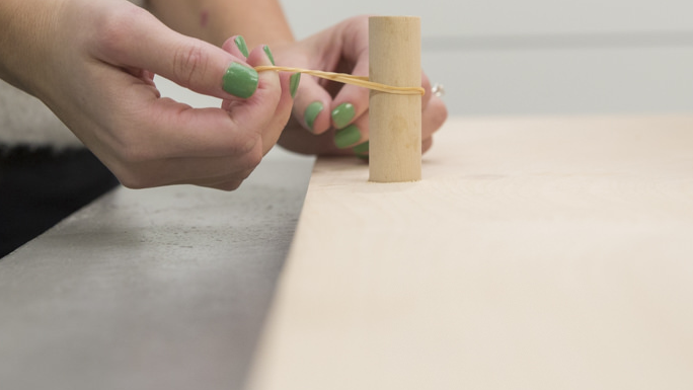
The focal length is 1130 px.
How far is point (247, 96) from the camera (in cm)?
47.2
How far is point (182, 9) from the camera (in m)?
0.686
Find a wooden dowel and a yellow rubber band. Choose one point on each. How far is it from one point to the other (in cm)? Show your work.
Wooden dowel: at (395, 106), depth ~ 52.1 cm
Yellow rubber band: at (348, 80), depth ~ 51.5 cm
Offset in the image plane ~ 2.5 cm
Depth offset = 52.1 - 51.5 = 0.6 cm
Total distance = sqrt(offset in the image plane**2 + depth offset**2) = sqrt(2.5**2 + 0.6**2) = 2.6 cm
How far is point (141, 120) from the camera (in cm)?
46.2
